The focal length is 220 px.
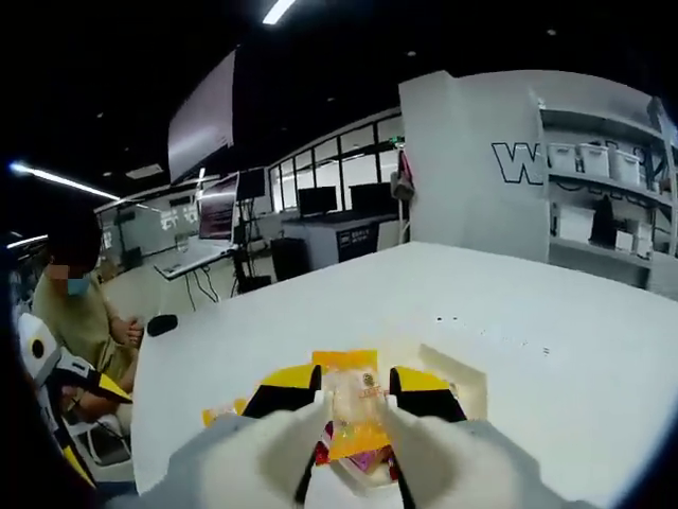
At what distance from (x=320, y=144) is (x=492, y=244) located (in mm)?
3971

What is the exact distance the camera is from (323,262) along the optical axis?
7.917ft

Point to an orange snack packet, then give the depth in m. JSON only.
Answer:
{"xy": [357, 408], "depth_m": 0.109}

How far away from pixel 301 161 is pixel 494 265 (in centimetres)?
515.8

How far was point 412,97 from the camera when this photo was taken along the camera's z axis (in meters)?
2.087

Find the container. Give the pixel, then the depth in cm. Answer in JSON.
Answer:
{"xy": [445, 366], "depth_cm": 26.8}

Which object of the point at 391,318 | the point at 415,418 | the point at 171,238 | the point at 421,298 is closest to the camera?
the point at 415,418

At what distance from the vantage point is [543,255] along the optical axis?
5.292ft

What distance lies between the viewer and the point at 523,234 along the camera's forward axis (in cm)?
177.8

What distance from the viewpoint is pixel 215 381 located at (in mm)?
277

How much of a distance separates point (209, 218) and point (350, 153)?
3.706m

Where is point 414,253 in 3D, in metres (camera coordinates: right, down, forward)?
(0.261, -0.048, 0.903)

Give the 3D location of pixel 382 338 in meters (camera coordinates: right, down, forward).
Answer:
(0.056, 0.132, 0.384)

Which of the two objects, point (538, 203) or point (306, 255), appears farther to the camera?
point (306, 255)

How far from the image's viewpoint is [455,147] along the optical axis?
6.583 feet

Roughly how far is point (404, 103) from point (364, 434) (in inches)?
120.23

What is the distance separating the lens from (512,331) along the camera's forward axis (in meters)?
0.337

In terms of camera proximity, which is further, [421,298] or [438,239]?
[438,239]

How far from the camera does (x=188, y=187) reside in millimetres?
4368
